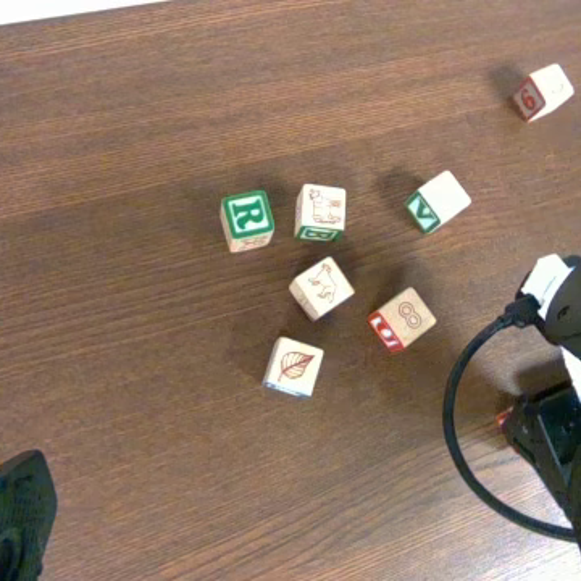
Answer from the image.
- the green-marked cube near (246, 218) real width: 33 mm
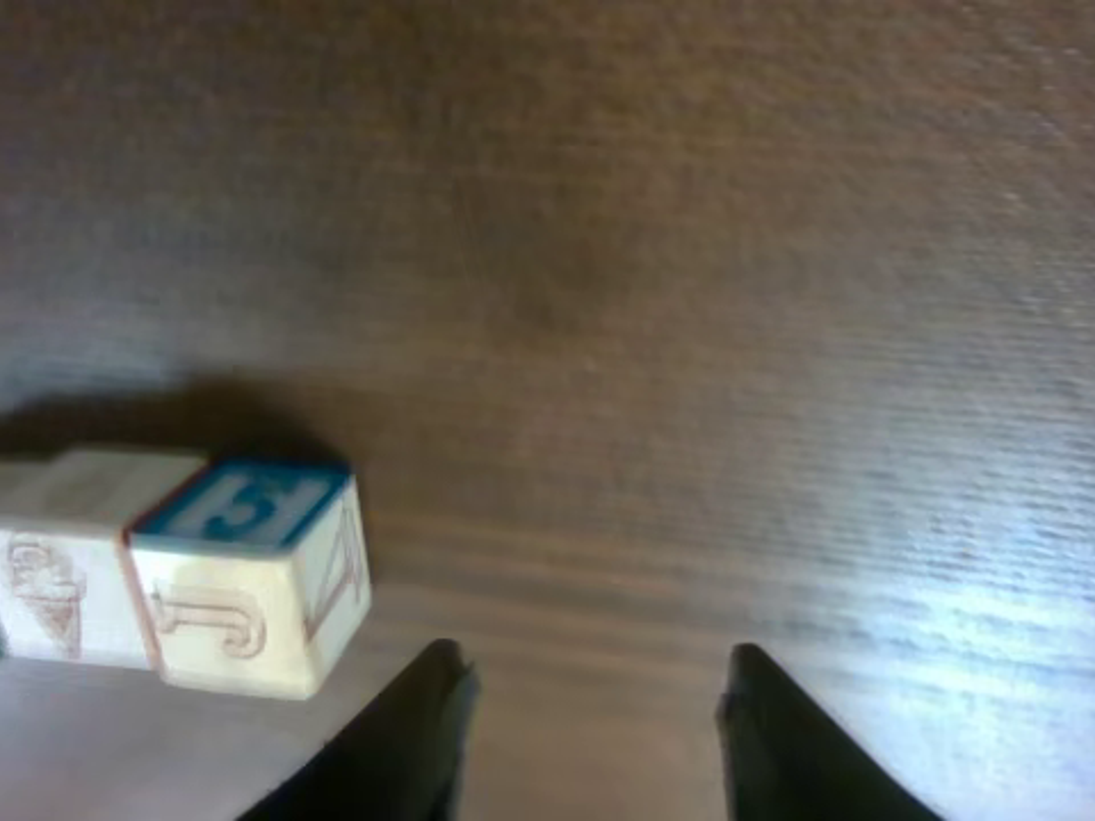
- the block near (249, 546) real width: 41 mm
